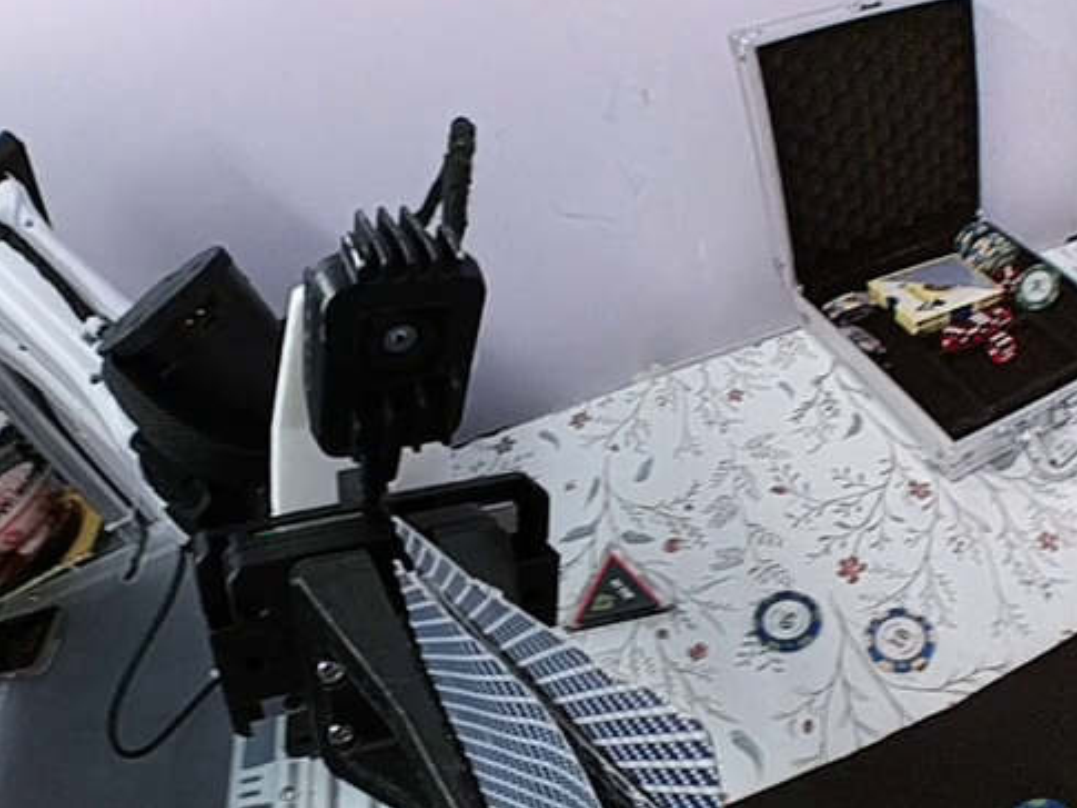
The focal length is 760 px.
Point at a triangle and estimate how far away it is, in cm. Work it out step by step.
Location: (620, 593)
Opposite edges: (590, 629), (642, 577)
Size in the image = sqrt((642 - 590)**2 + (629 - 577)**2) = 74 px
Real size ~ 4.5 cm
Distance from the camera = focal length * real size / size in the image = 760 * 4.5 / 74 = 46.2 cm
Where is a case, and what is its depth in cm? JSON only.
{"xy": [862, 92], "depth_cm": 43.8}
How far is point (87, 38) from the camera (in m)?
0.412
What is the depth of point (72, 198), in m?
0.495
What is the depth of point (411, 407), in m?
0.167
